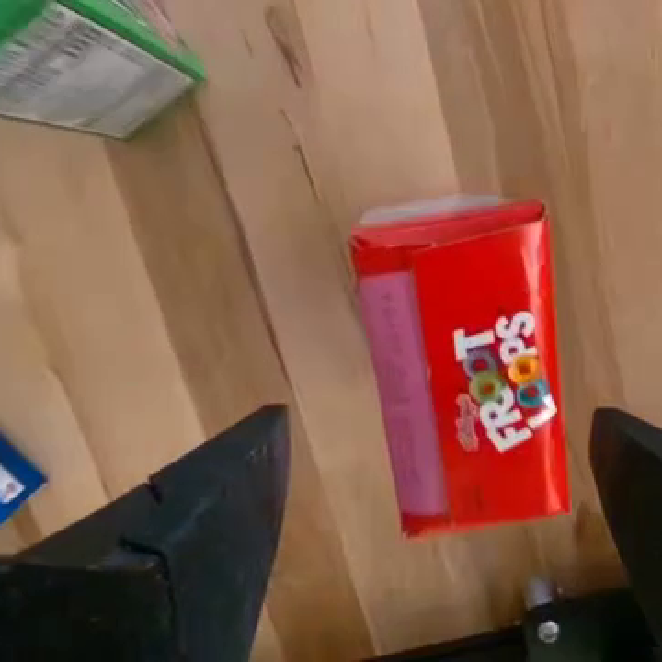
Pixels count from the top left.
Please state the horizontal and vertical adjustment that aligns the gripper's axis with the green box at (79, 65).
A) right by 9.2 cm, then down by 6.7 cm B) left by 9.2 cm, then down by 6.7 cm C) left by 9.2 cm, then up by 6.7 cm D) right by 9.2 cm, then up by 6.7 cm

C)

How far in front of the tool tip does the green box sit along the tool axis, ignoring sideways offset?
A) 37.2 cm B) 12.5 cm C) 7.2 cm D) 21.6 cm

C)

